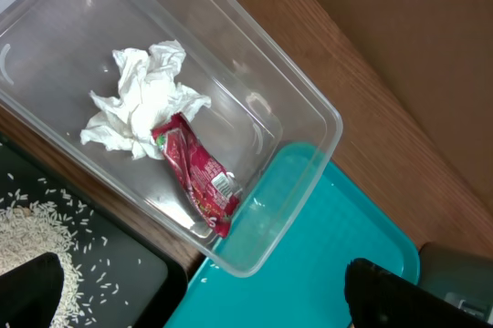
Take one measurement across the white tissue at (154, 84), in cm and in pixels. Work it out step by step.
Physical span ≈ 12.5 cm
Edge pixels: (133, 157), (167, 41)
Span in the image = √((167 - 133)² + (157 - 41)²) = 121 px
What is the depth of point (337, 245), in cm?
40.9
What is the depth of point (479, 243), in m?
0.53
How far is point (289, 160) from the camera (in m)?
0.38
